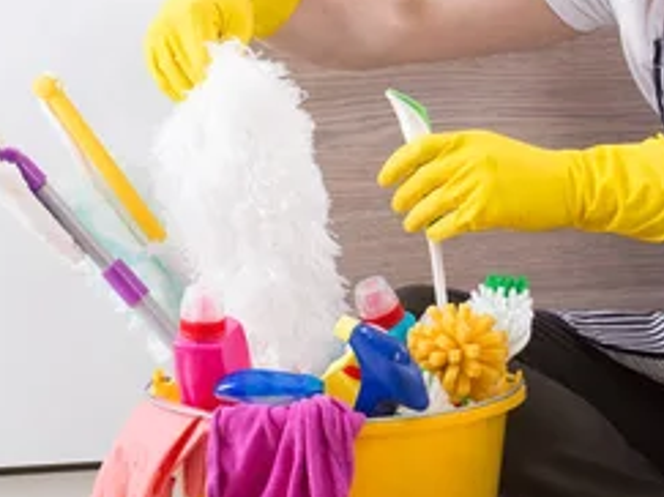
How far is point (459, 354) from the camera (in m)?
1.88
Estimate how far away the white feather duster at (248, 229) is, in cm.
188.7
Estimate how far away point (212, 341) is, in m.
1.81
